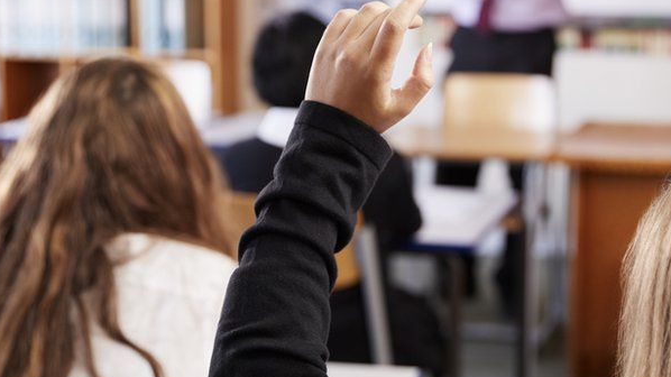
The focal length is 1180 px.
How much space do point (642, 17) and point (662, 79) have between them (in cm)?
30

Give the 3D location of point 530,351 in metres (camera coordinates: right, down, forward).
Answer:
(0.64, 0.54, 3.88)

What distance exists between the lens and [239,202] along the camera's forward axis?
257cm

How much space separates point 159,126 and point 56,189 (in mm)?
176

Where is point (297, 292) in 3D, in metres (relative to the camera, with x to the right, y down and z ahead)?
(-0.02, 0.07, 0.78)

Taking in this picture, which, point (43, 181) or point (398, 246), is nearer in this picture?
point (43, 181)

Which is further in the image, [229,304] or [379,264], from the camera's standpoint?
[379,264]

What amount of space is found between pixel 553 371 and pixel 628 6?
2157 millimetres

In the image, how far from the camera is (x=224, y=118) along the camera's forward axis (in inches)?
208

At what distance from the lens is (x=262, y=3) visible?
5.72 metres

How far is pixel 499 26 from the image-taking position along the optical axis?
488 centimetres

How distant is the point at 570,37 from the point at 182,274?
4.24m

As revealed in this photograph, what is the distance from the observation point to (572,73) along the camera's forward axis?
18.0ft

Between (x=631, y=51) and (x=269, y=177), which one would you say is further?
(x=631, y=51)

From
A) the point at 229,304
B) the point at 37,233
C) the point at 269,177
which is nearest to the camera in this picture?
the point at 229,304

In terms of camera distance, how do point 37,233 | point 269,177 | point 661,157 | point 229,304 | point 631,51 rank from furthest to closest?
1. point 631,51
2. point 661,157
3. point 269,177
4. point 37,233
5. point 229,304

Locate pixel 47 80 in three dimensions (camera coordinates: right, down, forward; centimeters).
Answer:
(-141, -53, 586)

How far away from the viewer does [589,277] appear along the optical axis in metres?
3.68

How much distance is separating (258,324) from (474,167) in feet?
13.4

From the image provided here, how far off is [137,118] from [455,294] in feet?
5.28

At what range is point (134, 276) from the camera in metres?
1.52

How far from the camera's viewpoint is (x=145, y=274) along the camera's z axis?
1525 millimetres

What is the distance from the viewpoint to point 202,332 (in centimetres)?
155
